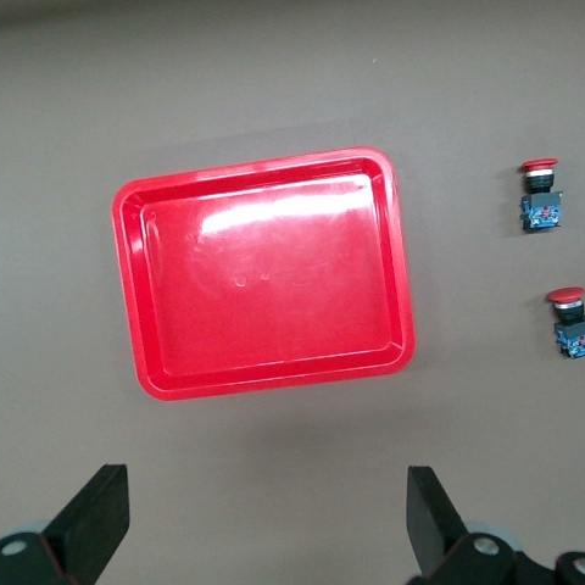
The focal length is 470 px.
The lateral correction needed for the red tray located at (266, 279) is to the left.
Measured along the approach axis, the fingertips are short of the red tray located at (266, 279) by 41.4 centimeters.
